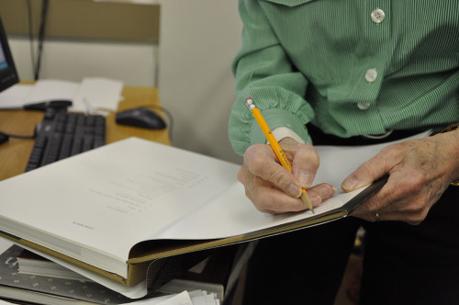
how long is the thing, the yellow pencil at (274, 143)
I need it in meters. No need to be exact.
0.19 m
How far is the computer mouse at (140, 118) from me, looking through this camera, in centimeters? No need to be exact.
167 cm
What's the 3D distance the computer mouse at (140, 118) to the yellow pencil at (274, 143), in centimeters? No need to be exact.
70 cm
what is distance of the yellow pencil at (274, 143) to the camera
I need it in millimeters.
1027 mm
